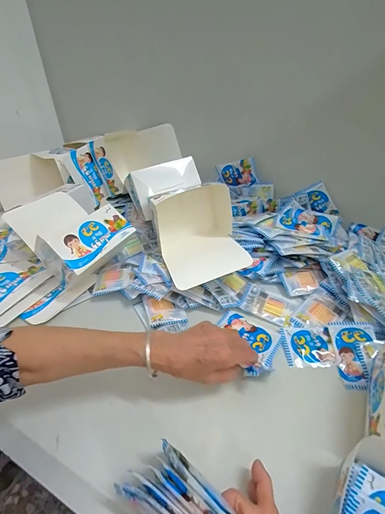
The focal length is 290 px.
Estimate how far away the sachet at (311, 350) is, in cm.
45.7
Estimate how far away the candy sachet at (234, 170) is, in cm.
70.1
